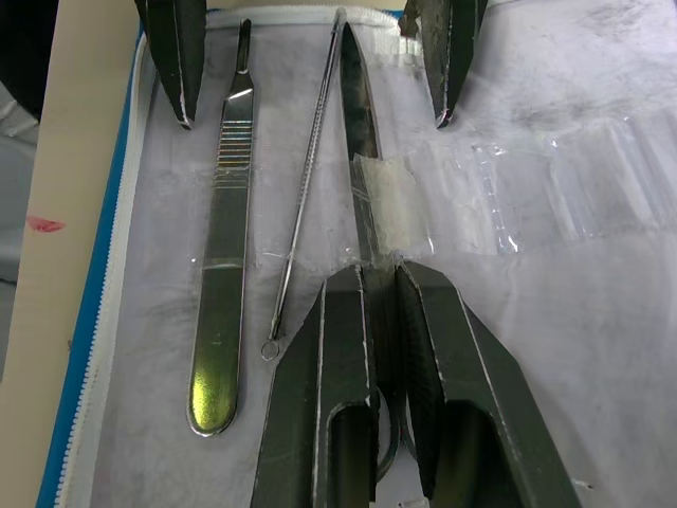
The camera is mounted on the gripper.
- Can you measure the surface at 614,320 to the surface at 207,283? Tell me briefly.
- The real-world distance between the surface at 614,320 and the surface at 207,283 is approximately 9.9 cm.
- Depth estimate for the surface at 614,320, please. Tell me briefly.
- From the viewpoint of this photo, the surface at 614,320 is 9.9 cm away.
- camera to the surface at 174,294 distance pls
Tell me briefly.
- The distance between the lens and the surface at 174,294 is 10.0 cm.
- If I'm looking through this camera, how far away is the surface at 207,283? Tell me briefly.
- Relative to the camera, the surface at 207,283 sits at a depth of 10.1 cm.
- What depth would a depth sensor at the camera report for the surface at 430,213? Tell me briefly.
- In camera coordinates, the surface at 430,213 has a depth of 10.9 cm.
